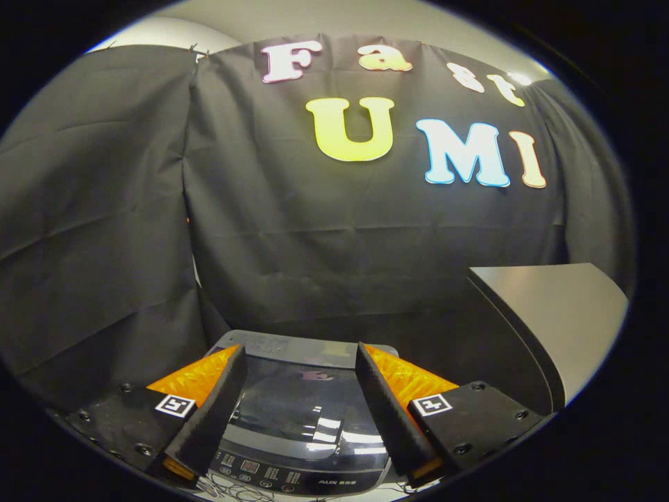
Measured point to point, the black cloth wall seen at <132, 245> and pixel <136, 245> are 15 millimetres apart.
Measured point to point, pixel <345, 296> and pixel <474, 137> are 853 millimetres apart.
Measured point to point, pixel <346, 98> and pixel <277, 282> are 803 millimetres apart.
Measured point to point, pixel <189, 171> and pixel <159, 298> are 490 millimetres apart.
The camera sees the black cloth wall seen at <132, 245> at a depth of 468 millimetres.
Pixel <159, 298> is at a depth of 546 millimetres.
